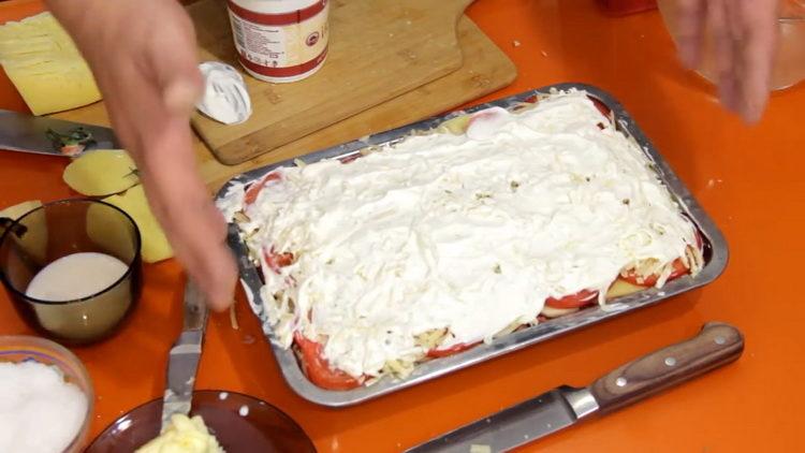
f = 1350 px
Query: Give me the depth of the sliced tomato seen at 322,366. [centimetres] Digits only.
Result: 98.2
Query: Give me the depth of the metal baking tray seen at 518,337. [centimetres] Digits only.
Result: 99.9
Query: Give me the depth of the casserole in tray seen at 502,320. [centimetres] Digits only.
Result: 100.0
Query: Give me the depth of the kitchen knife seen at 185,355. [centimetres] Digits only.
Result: 101.6
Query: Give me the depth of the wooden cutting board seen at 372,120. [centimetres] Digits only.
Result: 119.6
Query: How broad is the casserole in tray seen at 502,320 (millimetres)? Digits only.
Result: 190
